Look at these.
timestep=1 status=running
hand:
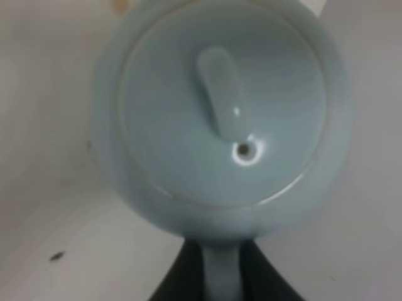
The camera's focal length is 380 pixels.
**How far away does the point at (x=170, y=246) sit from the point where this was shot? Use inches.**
13.9 inches

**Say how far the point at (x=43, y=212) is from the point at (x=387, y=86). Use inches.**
10.5 inches

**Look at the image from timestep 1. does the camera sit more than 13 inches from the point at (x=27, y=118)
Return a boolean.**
false

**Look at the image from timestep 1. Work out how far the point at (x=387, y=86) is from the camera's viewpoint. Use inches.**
11.9 inches

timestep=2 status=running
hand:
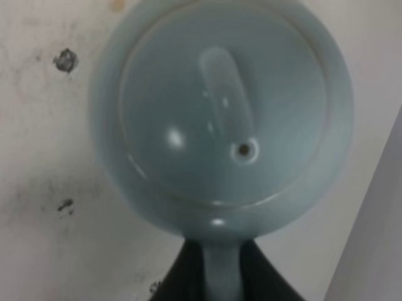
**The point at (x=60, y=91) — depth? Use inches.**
7.1 inches

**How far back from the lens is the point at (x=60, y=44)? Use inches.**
6.8 inches

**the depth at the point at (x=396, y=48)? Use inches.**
13.2 inches

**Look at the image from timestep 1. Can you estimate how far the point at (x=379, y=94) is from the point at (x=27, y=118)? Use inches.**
10.1 inches

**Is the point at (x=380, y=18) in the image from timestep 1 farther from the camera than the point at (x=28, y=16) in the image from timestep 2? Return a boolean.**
true

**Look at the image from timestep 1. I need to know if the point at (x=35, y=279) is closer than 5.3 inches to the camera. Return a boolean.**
false

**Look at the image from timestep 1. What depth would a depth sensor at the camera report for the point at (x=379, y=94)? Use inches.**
11.9 inches

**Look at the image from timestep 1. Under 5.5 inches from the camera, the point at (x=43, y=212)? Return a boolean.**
false

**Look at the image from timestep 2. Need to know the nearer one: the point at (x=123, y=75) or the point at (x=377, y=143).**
the point at (x=123, y=75)

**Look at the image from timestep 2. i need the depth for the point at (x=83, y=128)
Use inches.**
7.6 inches

